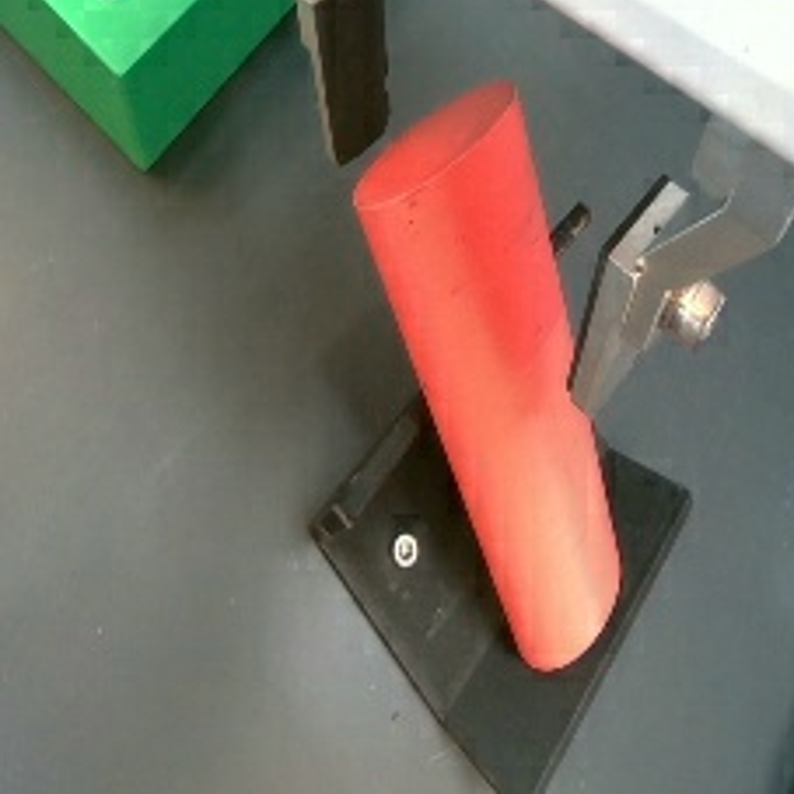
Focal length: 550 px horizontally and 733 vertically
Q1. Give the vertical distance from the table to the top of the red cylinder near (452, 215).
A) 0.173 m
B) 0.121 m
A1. B)

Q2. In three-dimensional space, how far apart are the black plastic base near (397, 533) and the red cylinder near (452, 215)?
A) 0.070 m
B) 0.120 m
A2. B)

